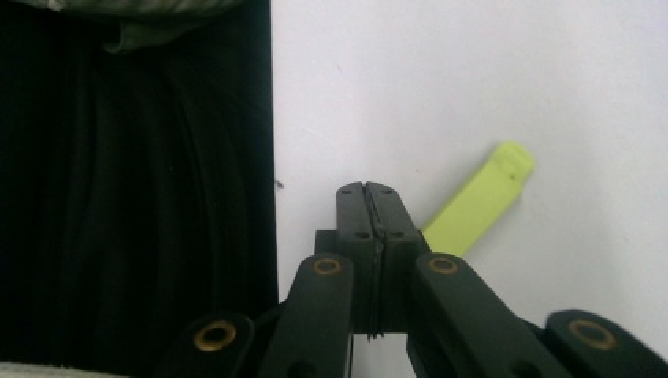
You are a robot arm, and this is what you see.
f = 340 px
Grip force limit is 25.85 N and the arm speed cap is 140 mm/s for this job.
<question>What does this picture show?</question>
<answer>It shows a black gripper above a white surface with a yellow-green object on it, next to a dark area of fabric.</answer>
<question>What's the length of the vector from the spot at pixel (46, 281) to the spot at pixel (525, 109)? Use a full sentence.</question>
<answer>Going straight from the spot at pixel (46, 281) to the spot at pixel (525, 109) covers 0.174 m.</answer>
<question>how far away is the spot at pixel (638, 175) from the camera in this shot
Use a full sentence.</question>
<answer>In camera coordinates, the spot at pixel (638, 175) has a depth of 0.109 m.</answer>
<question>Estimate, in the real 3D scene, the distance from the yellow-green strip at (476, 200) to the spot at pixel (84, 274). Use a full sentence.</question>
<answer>Between the yellow-green strip at (476, 200) and the spot at pixel (84, 274), the distance is 0.137 m.</answer>
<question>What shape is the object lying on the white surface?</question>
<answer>It is long and narrow, like a straight bar or strip.</answer>
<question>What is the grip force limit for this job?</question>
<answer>The grip force limit is 25.85 N.</answer>
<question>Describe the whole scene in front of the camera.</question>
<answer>A black gripper with its jaws closed reaches in from the bottom of the view over a plain white surface. A yellow-green object lies on the surface to the right of the jaws, partly hidden by the gripper. The left side is filled by dark fabric, with a bit of greyish-green cloth at the top.</answer>
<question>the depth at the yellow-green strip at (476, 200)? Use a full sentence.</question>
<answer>The distance between the camera and the yellow-green strip at (476, 200) comes out to 0.109 m.</answer>
